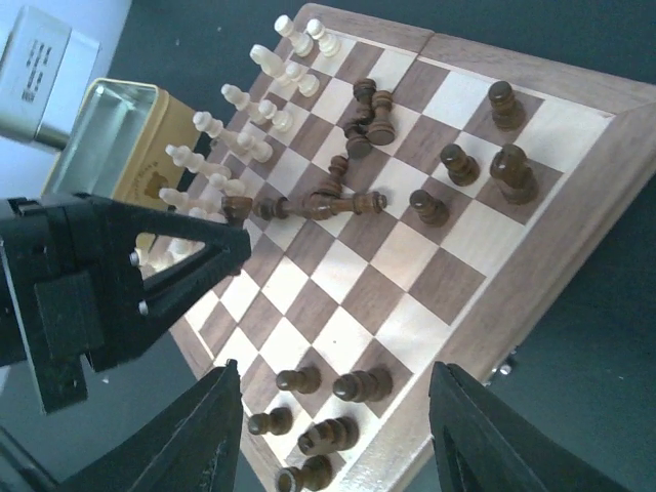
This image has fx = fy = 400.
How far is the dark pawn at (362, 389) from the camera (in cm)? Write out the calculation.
Actual size ~ 1.4 cm
Opposite edges: (361, 371), (363, 401)
Apparent size = sqrt((363 - 361)**2 + (401 - 371)**2) = 30 px
Depth = focal length * actual size / apparent size = 400 * 1.4 / 30 = 18.7 cm
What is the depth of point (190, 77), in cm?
47.0
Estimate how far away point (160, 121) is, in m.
0.384
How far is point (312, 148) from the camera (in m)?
0.288
